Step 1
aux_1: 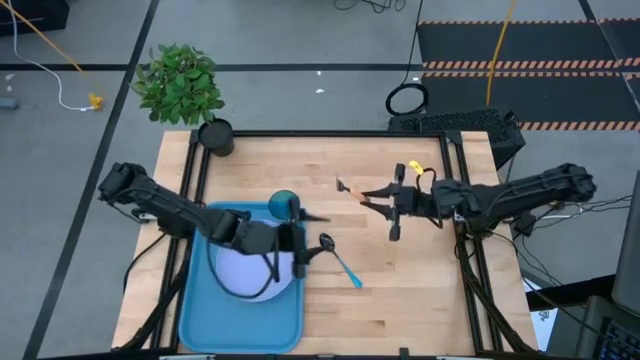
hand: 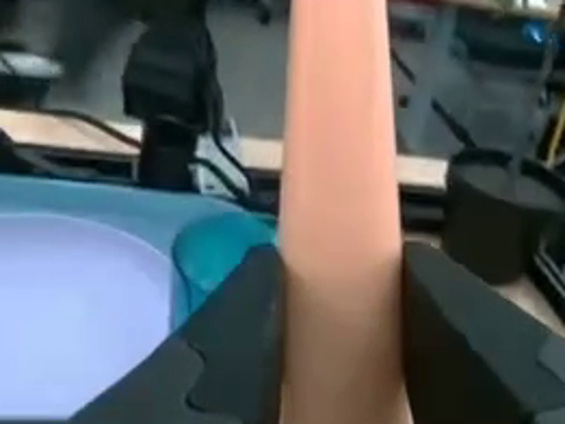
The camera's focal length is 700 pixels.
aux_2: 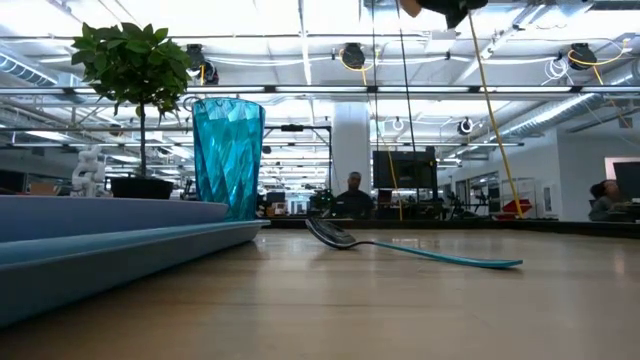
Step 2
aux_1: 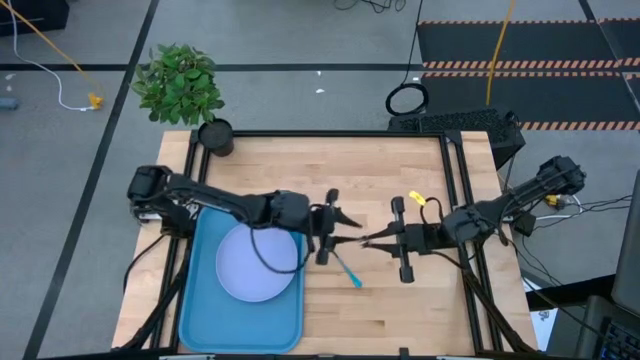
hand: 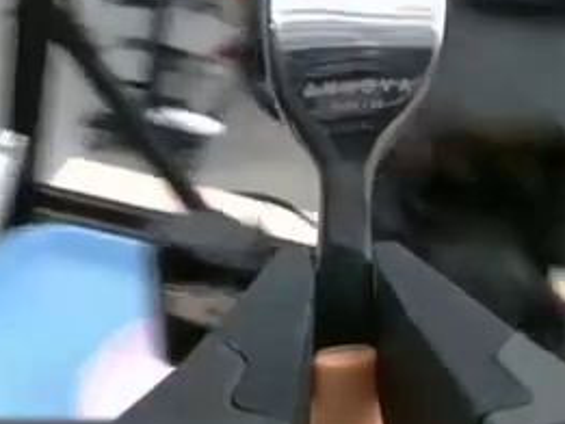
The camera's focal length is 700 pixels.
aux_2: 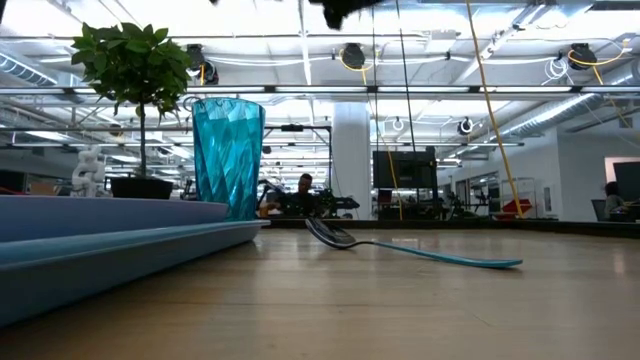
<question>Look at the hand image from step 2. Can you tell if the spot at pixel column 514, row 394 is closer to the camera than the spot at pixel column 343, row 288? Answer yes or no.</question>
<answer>yes</answer>
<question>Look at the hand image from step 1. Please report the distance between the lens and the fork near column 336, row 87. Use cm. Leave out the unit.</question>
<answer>11.1</answer>
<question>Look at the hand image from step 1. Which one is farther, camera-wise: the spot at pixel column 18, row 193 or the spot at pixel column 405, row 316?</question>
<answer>spot at pixel column 18, row 193</answer>
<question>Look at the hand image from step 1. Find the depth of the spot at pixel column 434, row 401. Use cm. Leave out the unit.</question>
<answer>8.0</answer>
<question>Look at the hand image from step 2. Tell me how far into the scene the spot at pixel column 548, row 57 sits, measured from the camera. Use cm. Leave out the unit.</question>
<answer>20.7</answer>
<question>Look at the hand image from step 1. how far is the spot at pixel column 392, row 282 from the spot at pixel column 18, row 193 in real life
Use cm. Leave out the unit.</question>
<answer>57.2</answer>
